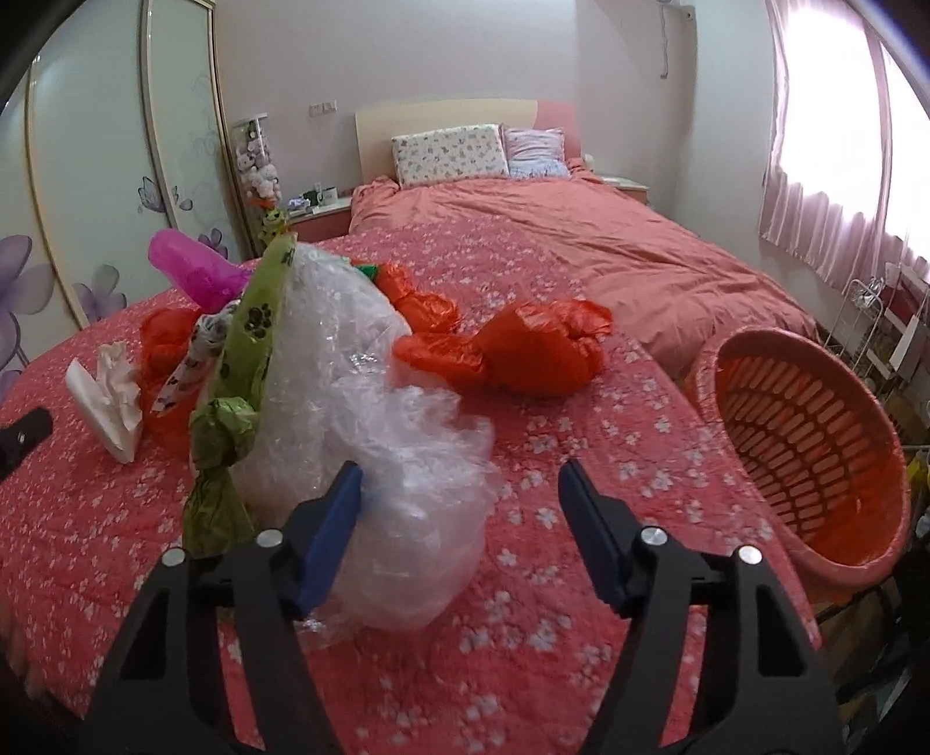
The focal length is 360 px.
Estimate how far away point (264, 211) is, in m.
1.850
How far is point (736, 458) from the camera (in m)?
0.163
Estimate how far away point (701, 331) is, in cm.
66.4
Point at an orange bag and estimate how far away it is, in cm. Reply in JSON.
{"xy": [537, 352], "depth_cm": 18.3}
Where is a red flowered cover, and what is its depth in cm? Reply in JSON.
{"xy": [511, 669], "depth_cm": 10.0}
